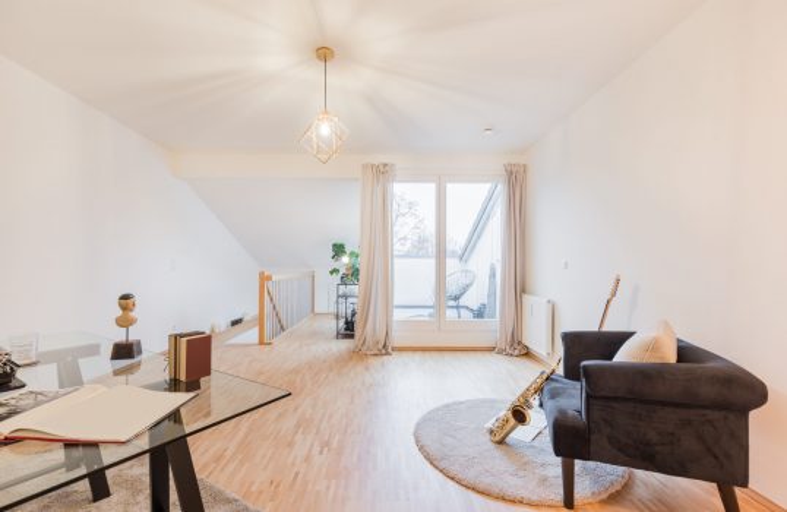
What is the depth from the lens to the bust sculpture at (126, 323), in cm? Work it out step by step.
Edges: (133, 294), (125, 360)
Physical size across the view: about 34.7 cm
Size in the image = sqrt((133 - 125)^2 + (360 - 294)^2) = 66 px
Focal length: about 380 px
Distance from the camera = focal length * physical size / size in the image = 380 * 34.7 / 66 = 199.8 cm
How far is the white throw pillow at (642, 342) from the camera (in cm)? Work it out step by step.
Edges: (614, 355), (678, 355)
Physical size across the view: about 29.6 cm
Size in the image = 678 - 614 = 64 px
Distance from the camera = focal length * physical size / size in the image = 380 * 29.6 / 64 = 175.8 cm
